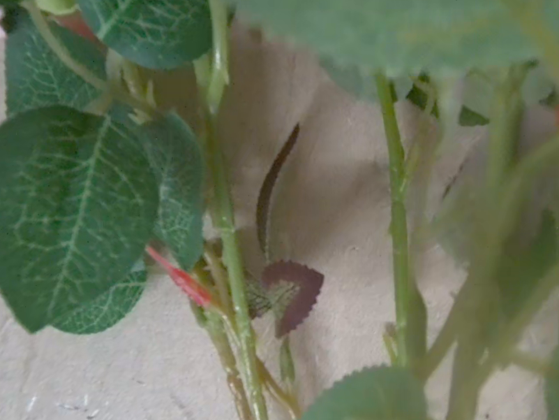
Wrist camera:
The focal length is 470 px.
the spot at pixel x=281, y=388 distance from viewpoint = 6.1 inches.
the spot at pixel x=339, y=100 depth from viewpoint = 6.3 inches.
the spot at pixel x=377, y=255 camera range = 6.1 inches.
